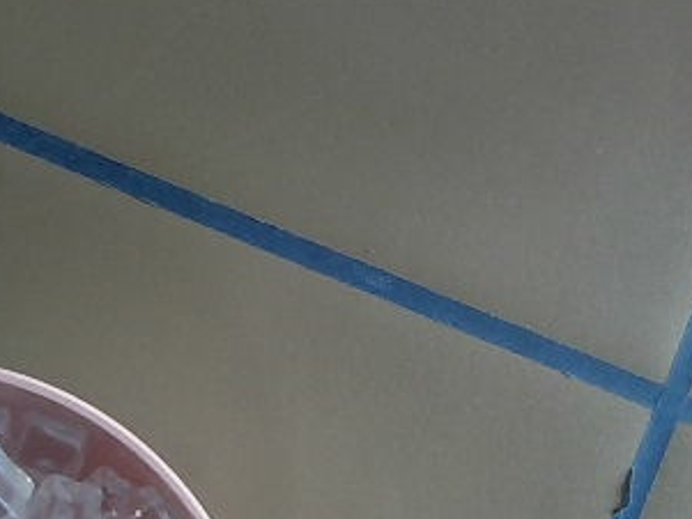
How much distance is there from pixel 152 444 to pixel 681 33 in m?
0.256

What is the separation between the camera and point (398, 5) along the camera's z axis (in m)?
0.406

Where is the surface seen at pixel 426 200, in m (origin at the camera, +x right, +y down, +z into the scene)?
(0.030, -0.022, 0.404)

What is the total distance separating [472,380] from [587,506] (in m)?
0.065

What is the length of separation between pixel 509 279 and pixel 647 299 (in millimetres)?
54

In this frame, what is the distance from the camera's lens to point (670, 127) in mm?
416

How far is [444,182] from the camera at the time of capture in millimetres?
405

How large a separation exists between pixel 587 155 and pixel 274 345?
0.460 feet

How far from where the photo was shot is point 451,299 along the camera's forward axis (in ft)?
1.325

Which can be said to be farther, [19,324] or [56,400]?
[19,324]

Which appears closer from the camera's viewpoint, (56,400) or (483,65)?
(56,400)

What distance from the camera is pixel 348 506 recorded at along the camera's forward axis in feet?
1.300

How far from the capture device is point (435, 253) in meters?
0.404

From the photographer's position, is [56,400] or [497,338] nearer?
[56,400]

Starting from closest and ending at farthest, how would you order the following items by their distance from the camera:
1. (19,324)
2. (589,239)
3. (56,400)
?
(56,400) → (19,324) → (589,239)

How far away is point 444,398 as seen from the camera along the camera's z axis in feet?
1.319

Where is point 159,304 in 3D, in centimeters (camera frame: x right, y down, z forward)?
(-6.9, 1.7, 39.2)

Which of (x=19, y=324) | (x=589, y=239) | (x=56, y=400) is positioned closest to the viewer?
(x=56, y=400)

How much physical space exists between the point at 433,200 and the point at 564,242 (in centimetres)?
5.3

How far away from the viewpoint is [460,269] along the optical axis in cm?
40.5

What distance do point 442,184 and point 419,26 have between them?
6.1 cm

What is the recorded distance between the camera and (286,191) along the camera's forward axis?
1.308 feet

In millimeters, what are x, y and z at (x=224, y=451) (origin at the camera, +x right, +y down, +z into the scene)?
(-45, 71, 392)
